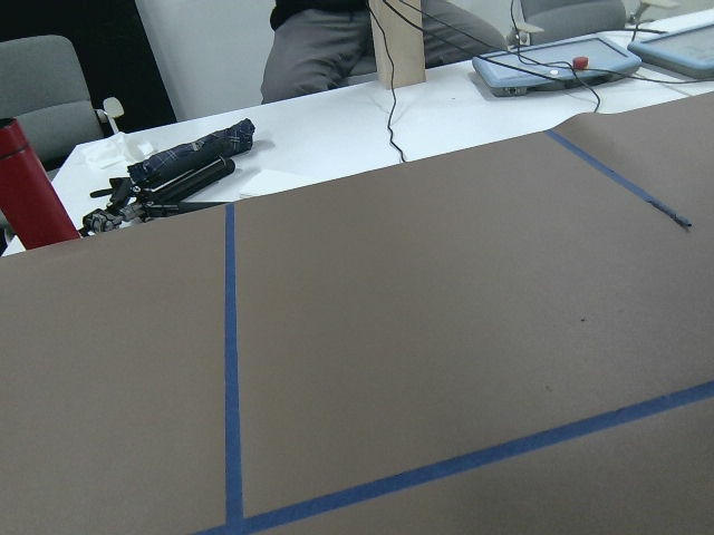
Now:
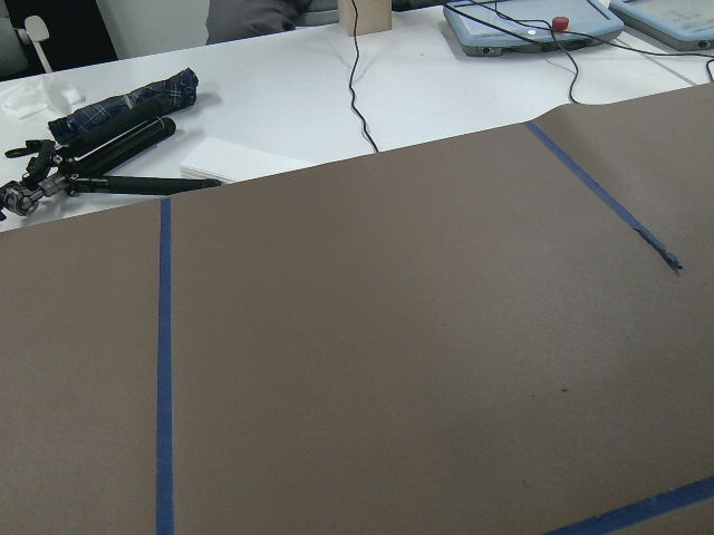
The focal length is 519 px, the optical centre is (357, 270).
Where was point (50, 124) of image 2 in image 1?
[129, 167]
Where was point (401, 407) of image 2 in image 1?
[435, 339]
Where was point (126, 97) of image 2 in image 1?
[193, 144]
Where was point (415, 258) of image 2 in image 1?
[446, 233]
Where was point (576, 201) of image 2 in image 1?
[592, 184]
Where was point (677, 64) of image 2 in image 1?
[695, 89]
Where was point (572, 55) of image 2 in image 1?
[595, 89]
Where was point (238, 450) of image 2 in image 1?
[293, 374]
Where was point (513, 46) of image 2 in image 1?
[537, 84]
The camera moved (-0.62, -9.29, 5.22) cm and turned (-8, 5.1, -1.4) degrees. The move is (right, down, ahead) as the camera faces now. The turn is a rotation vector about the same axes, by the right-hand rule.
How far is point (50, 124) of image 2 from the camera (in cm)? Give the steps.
Match in image 1: (129, 167)
Lens distortion: small
Corrected for the turn = (129, 167) rotated by (8, -5.1, 1.4) degrees = (64, 76)
Shift in y = 76 − 124 = -48 px
Pixels from centre = 76 − 270 = -194 px
Depth = (focal length × move down − pixels from centre × move ahead) / shift = (519 × (-9.29) − (-194) × 5.22) / (-48) = (-4821.51 − (-1012.68)) / (-48) = -3808.83 / (-48) = 79.4 cm
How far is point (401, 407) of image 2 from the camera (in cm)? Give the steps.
Match in image 1: (435, 339)
Lens distortion: small
Corrected for the turn = (435, 339) rotated by (8, -5.1, 1.4) degrees = (387, 267)
Shift in y = 267 − 407 = -140 px
Pixels from centre = 267 − 270 = -3 px
Depth = (focal length × move down − pixels from centre × move ahead) / shift = (519 × (-9.29) − (-3) × 5.22) / (-140) = (-4821.51 − (-15.66)) / (-140) = -4805.85 / (-140) = 34.3 cm
